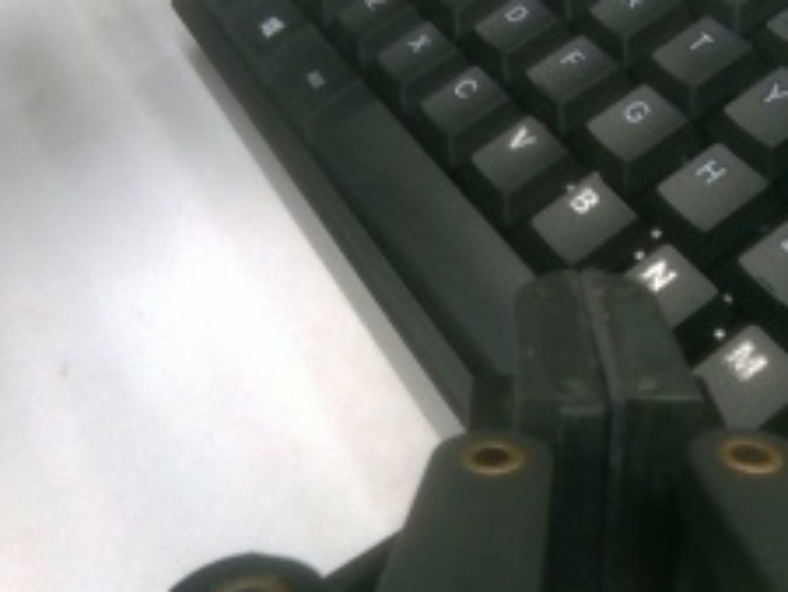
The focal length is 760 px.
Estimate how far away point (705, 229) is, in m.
0.119
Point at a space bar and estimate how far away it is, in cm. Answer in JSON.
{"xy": [464, 271], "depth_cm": 12.8}
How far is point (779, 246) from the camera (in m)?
0.115
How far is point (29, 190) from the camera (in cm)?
18.8
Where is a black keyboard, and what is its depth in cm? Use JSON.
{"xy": [674, 75], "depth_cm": 13.7}
